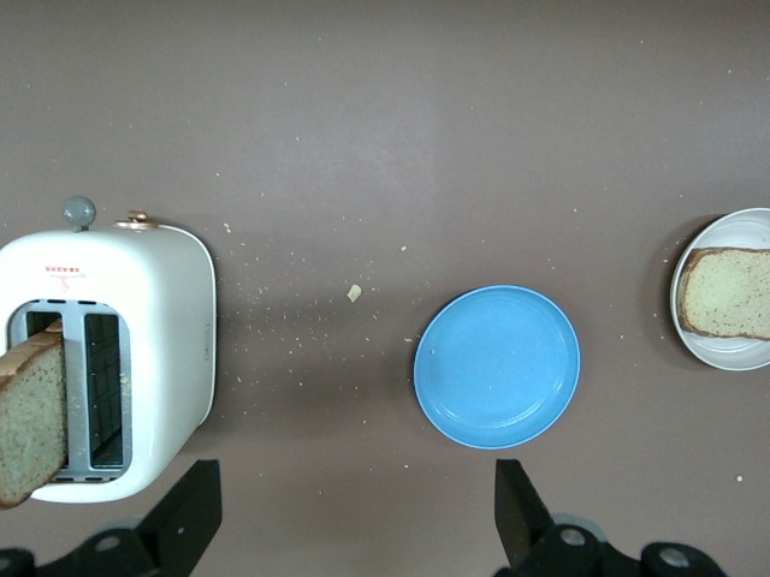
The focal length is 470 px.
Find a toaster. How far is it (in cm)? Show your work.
Pixel: (129, 285)
Edges: (107, 226), (107, 500)
Apparent size = 500 - 226 = 274 px
Actual size ~ 22.4 cm
Depth = focal length * actual size / apparent size = 470 * 22.4 / 274 = 38.4 cm
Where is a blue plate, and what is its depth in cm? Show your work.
Pixel: (498, 354)
Edges: (437, 427), (558, 306)
Apparent size = sqrt((558 - 437)**2 + (427 - 306)**2) = 171 px
Actual size ~ 19.9 cm
Depth = focal length * actual size / apparent size = 470 * 19.9 / 171 = 54.7 cm
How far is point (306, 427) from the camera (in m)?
0.554
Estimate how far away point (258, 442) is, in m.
0.551
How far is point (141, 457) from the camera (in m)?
0.374
